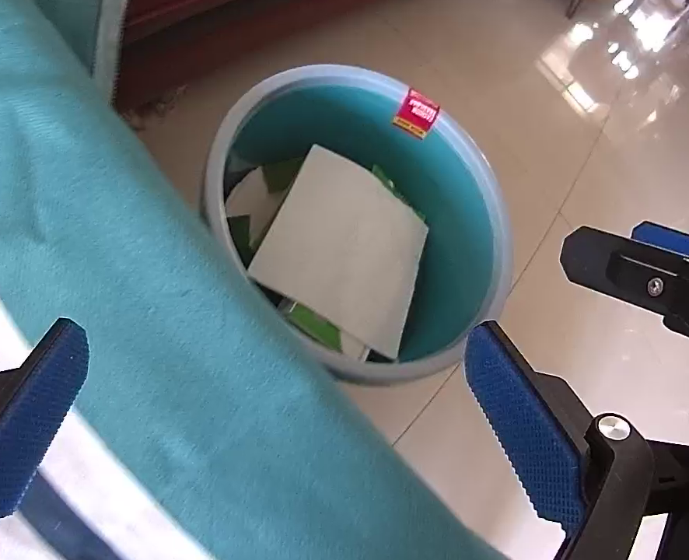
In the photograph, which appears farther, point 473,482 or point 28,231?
point 473,482

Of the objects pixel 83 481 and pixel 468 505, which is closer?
pixel 83 481

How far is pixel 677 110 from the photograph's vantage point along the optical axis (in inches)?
71.58

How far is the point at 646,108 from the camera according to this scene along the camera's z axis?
159.9 cm

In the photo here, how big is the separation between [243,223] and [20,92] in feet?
0.630

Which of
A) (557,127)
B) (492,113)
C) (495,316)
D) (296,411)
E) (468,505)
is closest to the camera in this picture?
(296,411)

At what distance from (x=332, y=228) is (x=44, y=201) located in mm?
222

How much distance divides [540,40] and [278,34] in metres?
1.105

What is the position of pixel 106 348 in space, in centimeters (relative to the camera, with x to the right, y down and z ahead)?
(-9.1, 2.9, 17.0)

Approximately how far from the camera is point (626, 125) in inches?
56.54

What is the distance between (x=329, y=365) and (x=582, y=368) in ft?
2.970

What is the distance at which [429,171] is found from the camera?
403mm

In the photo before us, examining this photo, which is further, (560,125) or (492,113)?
(560,125)

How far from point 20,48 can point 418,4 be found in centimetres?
116.3

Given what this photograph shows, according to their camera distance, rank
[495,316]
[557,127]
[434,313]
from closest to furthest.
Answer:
1. [495,316]
2. [434,313]
3. [557,127]

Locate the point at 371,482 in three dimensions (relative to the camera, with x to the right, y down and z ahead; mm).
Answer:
(14, 90, 200)

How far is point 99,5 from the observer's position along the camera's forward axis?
0.320 meters

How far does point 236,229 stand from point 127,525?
9.24 inches

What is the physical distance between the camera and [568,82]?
1.332m

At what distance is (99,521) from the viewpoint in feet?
0.492

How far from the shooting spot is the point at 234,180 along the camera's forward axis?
38.8cm

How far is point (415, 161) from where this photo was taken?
0.405 m

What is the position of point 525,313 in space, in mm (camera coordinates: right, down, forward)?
(370, 77, 934)
